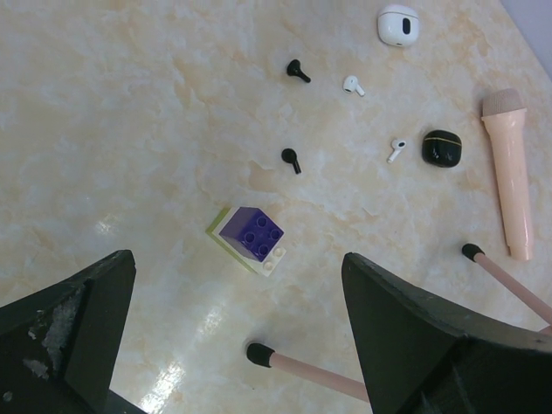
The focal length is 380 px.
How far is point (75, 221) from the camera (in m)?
0.324
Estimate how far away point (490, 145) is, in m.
0.527
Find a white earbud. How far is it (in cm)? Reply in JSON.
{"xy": [352, 86], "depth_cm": 43.2}
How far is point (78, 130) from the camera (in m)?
0.326
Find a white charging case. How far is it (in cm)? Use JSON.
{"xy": [396, 17], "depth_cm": 43.7}
